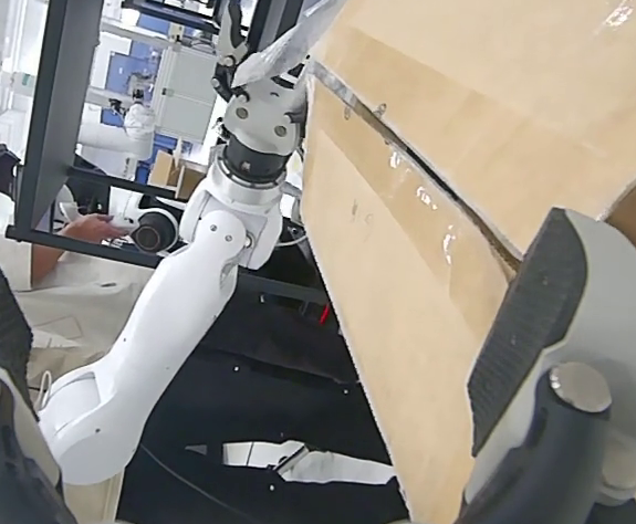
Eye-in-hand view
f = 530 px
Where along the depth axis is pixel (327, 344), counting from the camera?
1.263 meters.
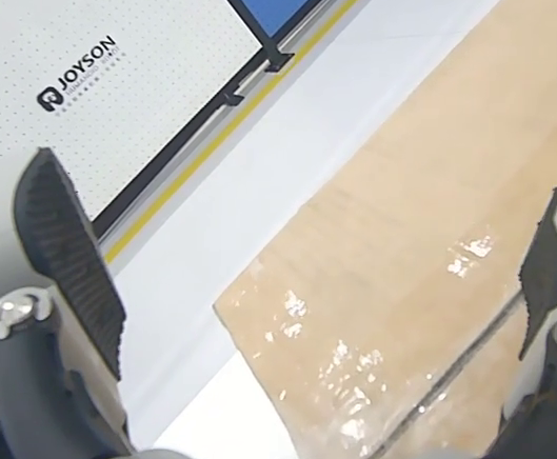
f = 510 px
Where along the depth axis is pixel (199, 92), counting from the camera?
2.233 meters.
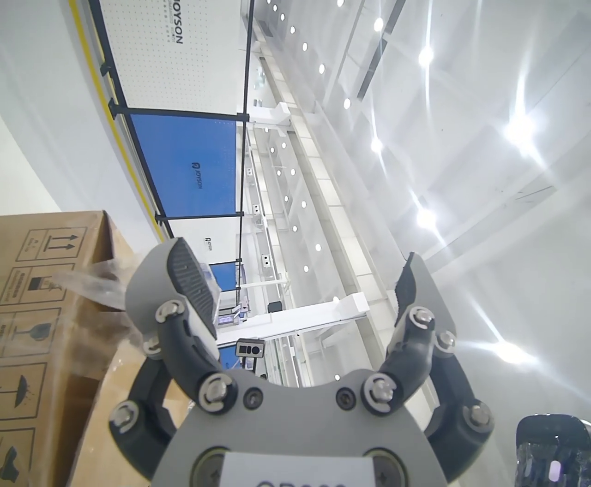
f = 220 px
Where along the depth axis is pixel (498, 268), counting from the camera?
4.706 meters.
